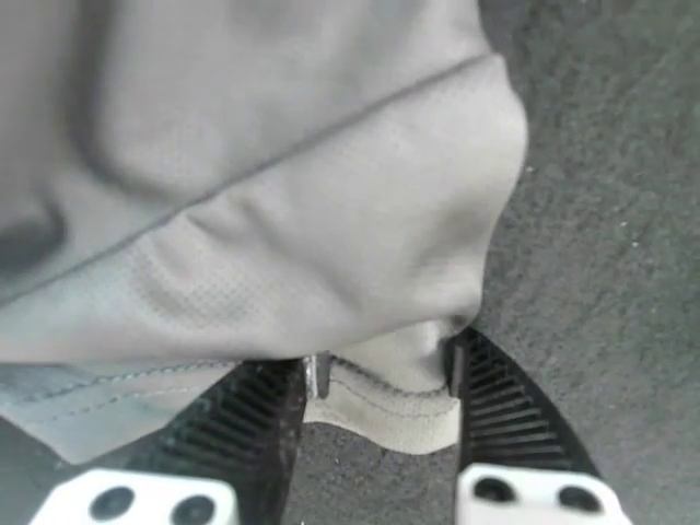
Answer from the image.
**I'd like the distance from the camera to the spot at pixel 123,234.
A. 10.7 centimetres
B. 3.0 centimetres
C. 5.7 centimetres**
A. 10.7 centimetres

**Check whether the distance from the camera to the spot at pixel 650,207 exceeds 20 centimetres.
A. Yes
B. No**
B. No

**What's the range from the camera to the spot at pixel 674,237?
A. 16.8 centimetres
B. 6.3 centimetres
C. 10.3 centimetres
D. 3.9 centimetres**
C. 10.3 centimetres

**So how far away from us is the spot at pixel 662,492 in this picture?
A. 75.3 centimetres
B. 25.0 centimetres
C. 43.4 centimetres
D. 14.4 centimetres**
D. 14.4 centimetres

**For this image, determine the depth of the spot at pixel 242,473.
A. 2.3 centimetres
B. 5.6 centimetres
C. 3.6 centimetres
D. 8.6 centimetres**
D. 8.6 centimetres

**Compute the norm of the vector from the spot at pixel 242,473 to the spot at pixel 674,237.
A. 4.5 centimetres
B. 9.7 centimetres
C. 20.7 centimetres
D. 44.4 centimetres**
B. 9.7 centimetres

